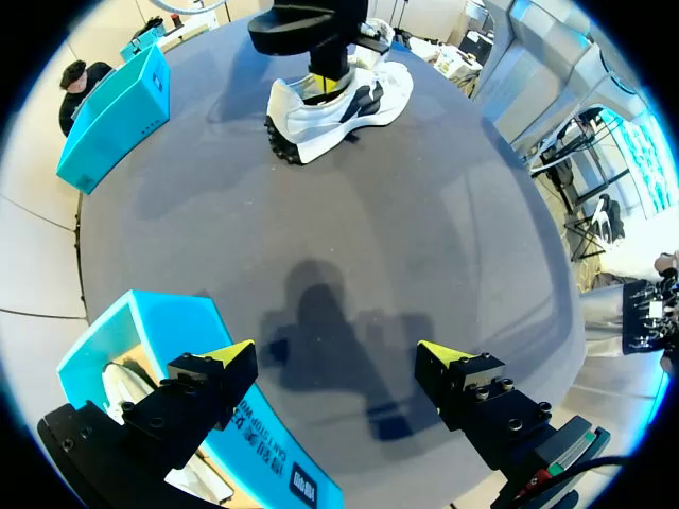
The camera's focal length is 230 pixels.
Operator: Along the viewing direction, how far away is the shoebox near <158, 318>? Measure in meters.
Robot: About 0.137 m from the camera.
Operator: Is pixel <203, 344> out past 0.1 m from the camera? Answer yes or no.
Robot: yes
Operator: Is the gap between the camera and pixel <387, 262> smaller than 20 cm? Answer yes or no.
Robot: no
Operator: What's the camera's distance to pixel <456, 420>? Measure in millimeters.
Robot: I'd say 60 mm.
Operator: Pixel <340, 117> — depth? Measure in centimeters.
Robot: That's 25.2 cm.
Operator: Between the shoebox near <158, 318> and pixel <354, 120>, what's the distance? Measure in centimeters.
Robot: approx 34.0 cm
